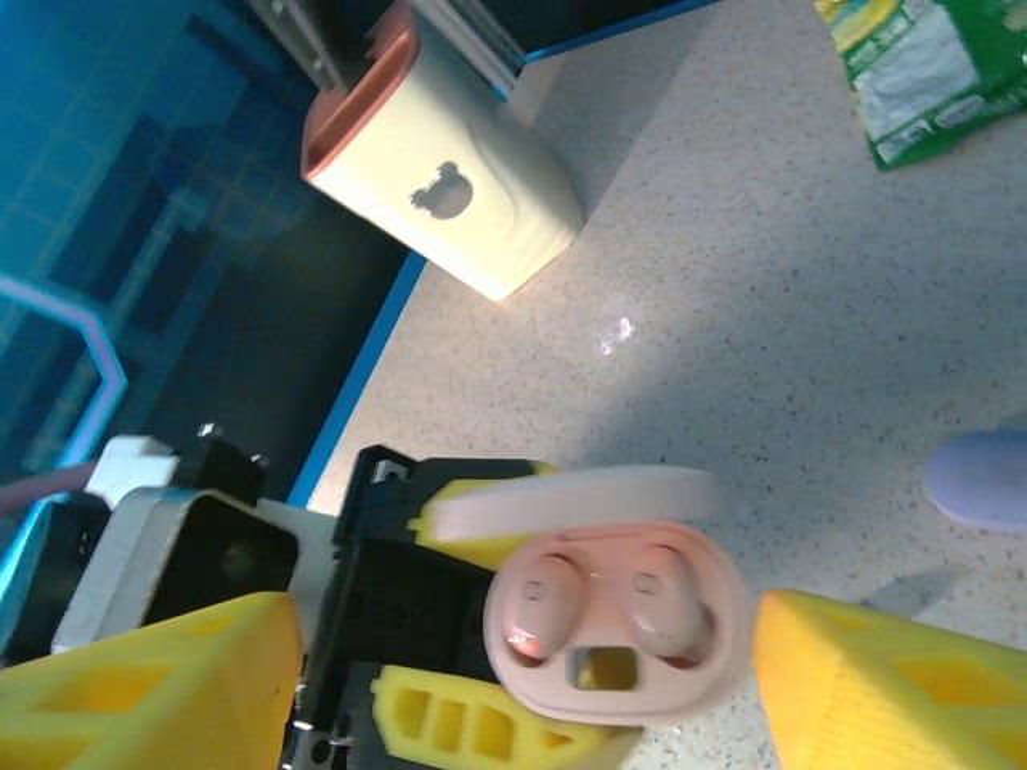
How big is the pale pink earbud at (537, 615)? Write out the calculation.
Physical size ≈ 2.2 cm
Endpoints: (521, 654), (562, 558)
Size in pixels = √((562 - 521)² + (654 - 558)²) = 104 px
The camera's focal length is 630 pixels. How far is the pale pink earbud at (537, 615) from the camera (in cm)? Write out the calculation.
Depth = focal length × physical size / size in pixels = 630 × 2.2 / 104 = 13.3 cm
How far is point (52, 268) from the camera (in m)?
0.55
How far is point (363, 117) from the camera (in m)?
0.43
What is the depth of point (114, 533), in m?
0.14
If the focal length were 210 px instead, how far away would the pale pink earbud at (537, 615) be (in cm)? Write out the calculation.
Depth = focal length × physical size / size in pixels = 210 × 2.2 / 104 = 4.4 cm
